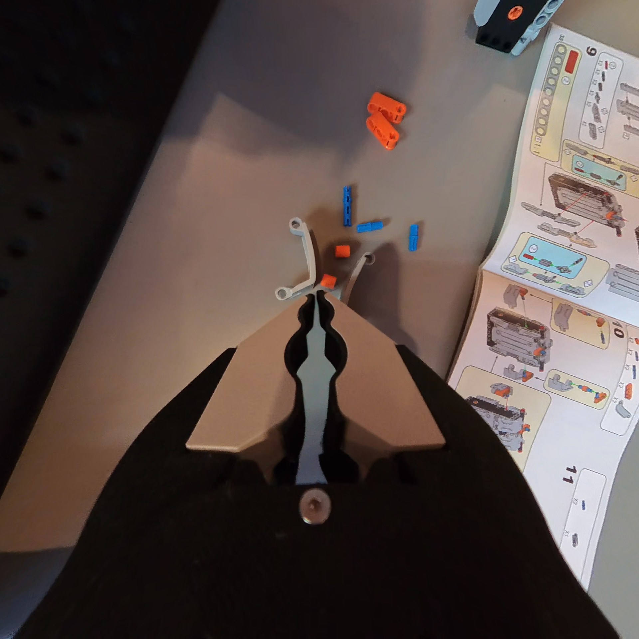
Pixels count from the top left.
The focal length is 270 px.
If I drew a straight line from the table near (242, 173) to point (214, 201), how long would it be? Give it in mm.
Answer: 25 millimeters.
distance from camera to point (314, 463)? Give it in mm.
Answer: 161 millimeters.
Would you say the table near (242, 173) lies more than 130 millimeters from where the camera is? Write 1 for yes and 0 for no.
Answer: 1
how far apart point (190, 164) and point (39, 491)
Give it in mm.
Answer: 205 millimeters.
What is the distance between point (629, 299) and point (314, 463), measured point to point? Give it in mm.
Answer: 220 millimeters.
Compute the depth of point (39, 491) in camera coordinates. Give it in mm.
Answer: 149 millimeters.
